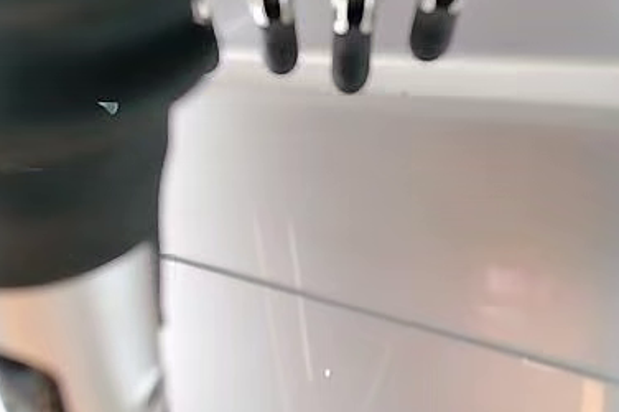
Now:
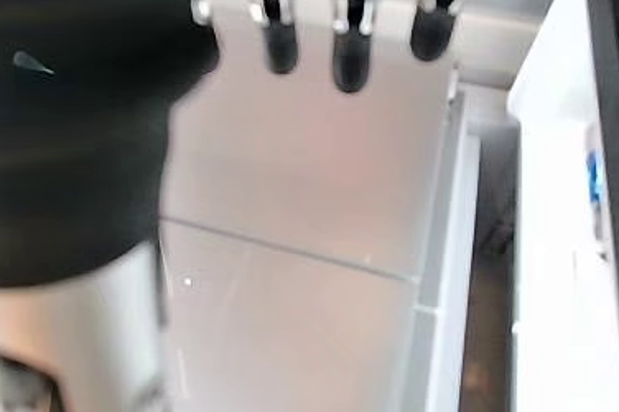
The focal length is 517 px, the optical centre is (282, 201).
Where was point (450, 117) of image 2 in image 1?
out of view
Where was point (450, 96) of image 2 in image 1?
out of view
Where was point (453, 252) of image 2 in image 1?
out of view
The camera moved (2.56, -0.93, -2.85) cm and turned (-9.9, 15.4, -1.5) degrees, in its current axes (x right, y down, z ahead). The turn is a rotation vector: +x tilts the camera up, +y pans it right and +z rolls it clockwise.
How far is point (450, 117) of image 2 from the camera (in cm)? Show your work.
Match in image 1: out of view, so can't triangulate
Depth by eye ~ 82.5 cm
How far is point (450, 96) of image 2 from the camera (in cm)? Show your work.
Match in image 1: out of view, so can't triangulate
Depth by eye ~ 81.7 cm
